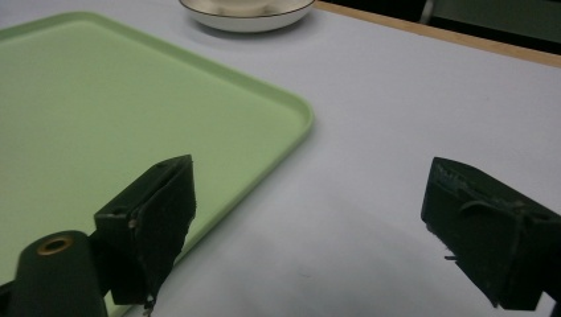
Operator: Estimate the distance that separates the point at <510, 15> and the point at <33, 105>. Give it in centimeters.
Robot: 176.3 centimeters
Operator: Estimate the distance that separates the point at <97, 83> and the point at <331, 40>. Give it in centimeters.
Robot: 26.1 centimeters
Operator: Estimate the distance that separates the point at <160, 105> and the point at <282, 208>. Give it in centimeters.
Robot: 14.9 centimeters
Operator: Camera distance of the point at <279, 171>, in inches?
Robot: 7.9 inches
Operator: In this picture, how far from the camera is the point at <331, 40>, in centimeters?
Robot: 35.1 centimeters
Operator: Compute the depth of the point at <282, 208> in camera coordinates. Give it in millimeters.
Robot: 180 millimeters
